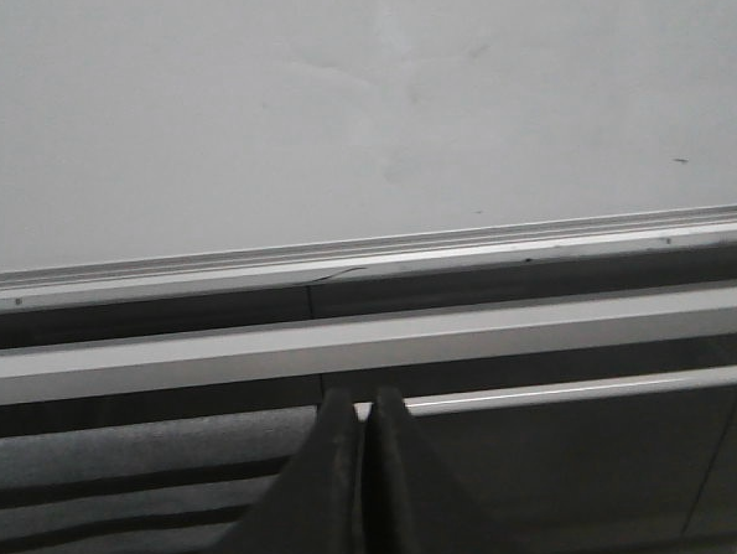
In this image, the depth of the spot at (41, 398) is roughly 296 mm.
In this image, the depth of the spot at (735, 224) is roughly 273 mm.
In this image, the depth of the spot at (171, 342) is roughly 297 mm.
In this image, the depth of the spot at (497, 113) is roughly 233 mm.
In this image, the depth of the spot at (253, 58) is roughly 212 mm.
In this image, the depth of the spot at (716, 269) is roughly 297 mm.
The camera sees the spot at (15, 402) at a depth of 296 mm.
